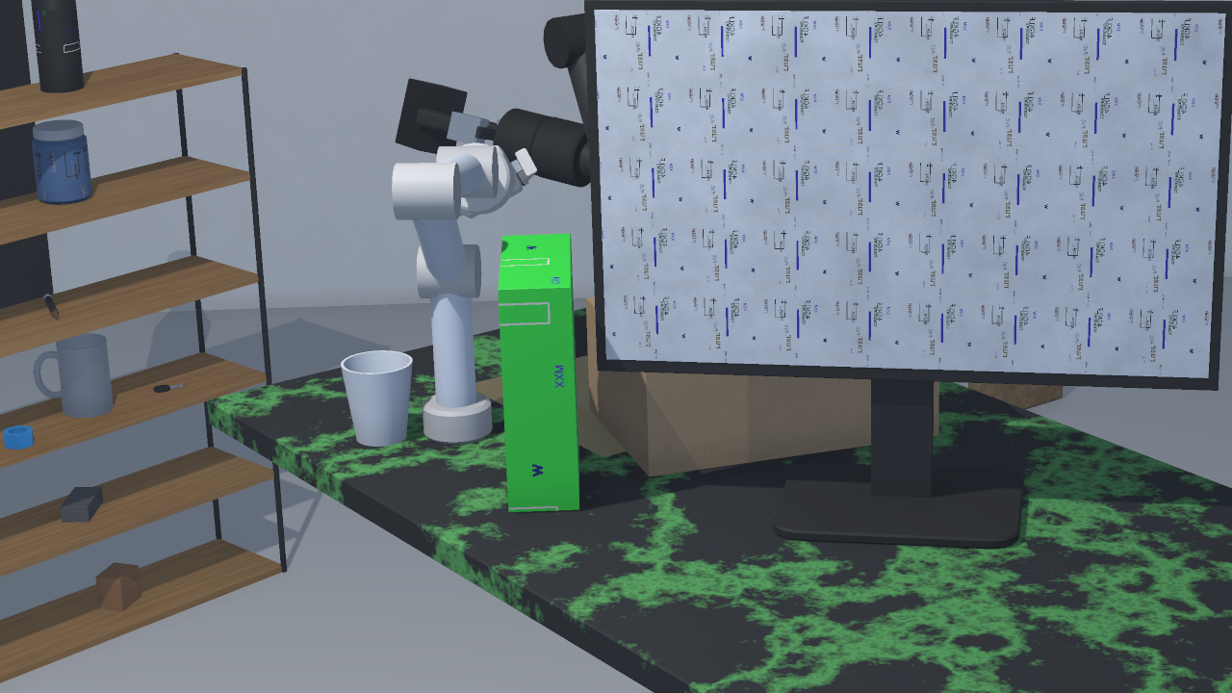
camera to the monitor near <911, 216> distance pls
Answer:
2.22 metres
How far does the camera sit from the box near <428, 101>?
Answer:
3.07 metres
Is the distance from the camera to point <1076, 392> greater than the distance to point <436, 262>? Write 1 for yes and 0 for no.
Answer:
1
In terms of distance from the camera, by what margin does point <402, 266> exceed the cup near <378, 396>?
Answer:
2.60 metres
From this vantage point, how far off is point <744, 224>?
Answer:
2.25 metres
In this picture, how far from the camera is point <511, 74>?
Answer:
4.96 metres
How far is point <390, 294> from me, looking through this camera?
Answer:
5.10 metres
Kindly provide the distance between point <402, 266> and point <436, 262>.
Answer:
2.67 metres
